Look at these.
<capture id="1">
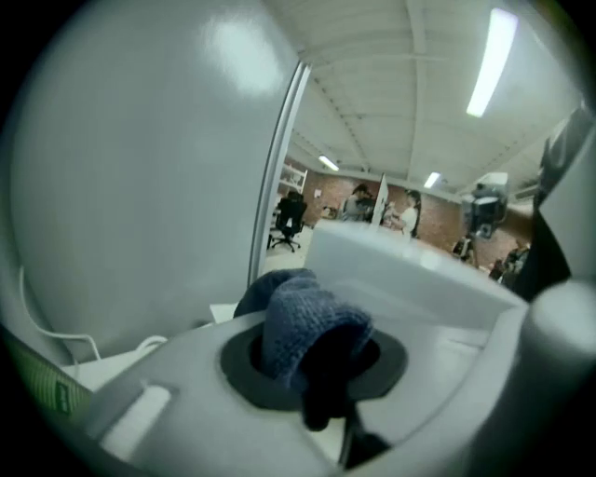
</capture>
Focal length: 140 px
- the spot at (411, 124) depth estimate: 1.60 m.
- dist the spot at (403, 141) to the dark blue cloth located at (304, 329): 3.60 m.
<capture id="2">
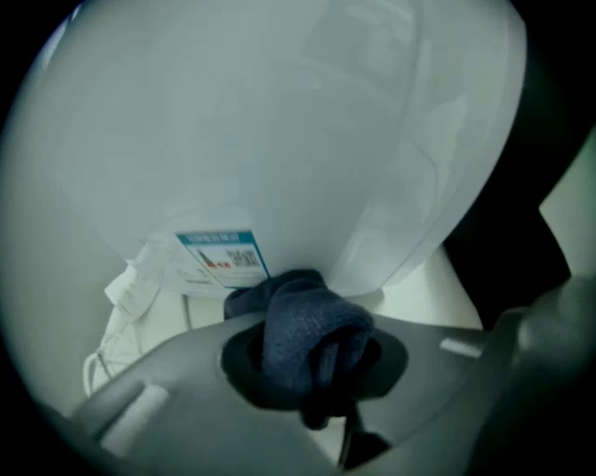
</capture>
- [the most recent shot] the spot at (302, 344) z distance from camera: 0.06 m.
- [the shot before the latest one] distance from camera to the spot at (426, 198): 3.41 m.
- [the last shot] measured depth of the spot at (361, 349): 0.06 m.
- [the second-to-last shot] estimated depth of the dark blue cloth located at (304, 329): 0.06 m.
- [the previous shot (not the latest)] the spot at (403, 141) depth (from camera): 2.18 m.
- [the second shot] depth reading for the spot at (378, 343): 0.06 m.
